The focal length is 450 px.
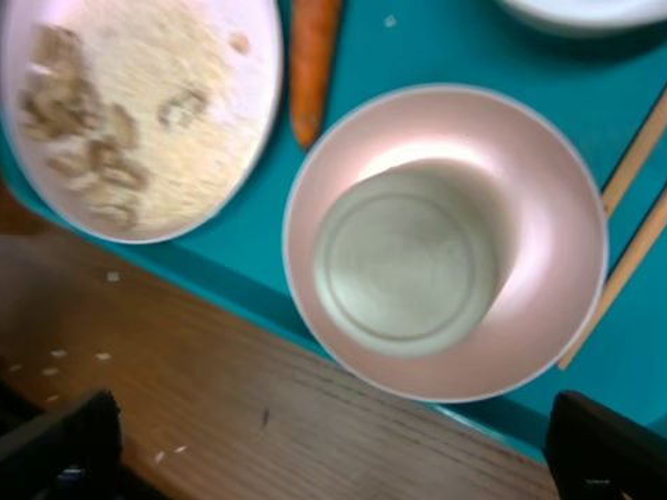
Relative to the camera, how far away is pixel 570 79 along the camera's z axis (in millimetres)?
191

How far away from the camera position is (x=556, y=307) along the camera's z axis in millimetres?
165

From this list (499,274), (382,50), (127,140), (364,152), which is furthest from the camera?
(127,140)

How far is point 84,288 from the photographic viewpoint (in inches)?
11.69

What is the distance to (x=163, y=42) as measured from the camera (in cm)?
24.0

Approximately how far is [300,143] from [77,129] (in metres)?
0.142

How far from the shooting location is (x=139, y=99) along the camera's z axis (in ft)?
0.808

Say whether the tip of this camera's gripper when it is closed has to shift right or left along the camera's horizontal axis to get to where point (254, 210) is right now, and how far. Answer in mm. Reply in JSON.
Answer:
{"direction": "left", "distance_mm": 42}

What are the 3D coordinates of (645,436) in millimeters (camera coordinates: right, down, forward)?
(49, 30, 71)

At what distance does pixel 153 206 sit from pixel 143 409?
0.438 feet

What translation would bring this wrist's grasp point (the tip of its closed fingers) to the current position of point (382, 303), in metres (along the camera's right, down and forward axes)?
(0.016, -0.018, 0.042)

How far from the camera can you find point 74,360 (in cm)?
30.5

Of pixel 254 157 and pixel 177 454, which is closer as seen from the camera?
pixel 254 157

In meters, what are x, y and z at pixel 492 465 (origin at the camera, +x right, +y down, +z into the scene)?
(0.078, 0.107, 0.221)

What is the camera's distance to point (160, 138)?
0.247 metres

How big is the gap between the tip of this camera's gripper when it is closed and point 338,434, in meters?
0.166

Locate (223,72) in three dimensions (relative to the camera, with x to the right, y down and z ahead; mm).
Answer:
(-58, -93, 234)

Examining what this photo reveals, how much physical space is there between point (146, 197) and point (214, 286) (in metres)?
0.066

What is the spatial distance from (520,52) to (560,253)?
9.4 cm

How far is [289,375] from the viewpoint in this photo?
0.253 meters

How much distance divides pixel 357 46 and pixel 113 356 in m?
0.242

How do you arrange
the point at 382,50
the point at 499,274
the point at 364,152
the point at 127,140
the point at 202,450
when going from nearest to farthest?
the point at 499,274 < the point at 364,152 < the point at 382,50 < the point at 127,140 < the point at 202,450

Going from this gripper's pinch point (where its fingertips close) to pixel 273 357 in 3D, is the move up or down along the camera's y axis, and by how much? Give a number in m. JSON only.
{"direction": "down", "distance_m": 0.026}

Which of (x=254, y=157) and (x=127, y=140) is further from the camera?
(x=127, y=140)

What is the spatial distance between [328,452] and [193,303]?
0.115 meters

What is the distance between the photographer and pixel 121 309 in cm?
28.9
